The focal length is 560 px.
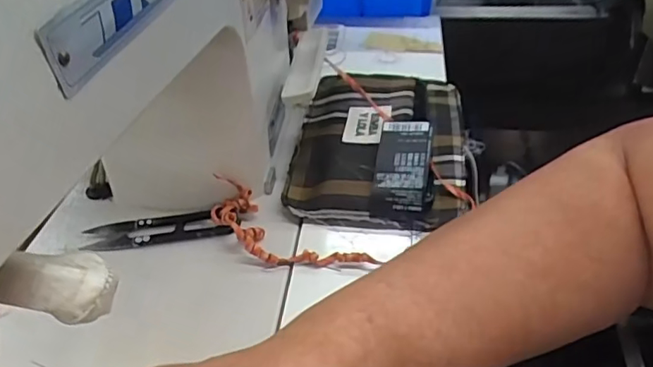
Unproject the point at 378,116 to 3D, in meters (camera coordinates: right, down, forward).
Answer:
(0.041, -0.053, 0.438)

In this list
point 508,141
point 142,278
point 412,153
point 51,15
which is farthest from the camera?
point 508,141

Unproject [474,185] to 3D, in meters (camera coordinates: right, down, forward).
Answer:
(0.123, 0.002, 0.462)

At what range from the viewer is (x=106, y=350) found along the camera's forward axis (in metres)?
0.31

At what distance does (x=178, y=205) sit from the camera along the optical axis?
0.39 metres

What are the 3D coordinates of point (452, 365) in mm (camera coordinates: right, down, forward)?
(57, 82, 253)

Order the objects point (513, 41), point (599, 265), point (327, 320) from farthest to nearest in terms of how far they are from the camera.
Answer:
point (513, 41) → point (599, 265) → point (327, 320)

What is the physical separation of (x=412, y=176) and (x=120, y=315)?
203 millimetres

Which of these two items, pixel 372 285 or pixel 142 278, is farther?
pixel 142 278

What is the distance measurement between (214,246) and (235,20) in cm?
14.3

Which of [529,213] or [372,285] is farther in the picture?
[529,213]

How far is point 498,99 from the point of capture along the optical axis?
2.963 ft

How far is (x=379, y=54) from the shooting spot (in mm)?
575

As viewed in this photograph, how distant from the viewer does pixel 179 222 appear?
0.37 m

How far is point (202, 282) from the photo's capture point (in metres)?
0.35

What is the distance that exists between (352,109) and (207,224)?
0.16 metres

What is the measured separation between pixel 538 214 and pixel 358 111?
197mm

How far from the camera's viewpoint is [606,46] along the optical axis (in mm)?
699

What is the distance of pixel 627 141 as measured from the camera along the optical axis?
1.038 ft

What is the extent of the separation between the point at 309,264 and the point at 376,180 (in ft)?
0.25

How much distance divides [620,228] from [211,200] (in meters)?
0.26

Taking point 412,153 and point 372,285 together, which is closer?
point 372,285

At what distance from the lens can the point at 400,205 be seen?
1.211 feet
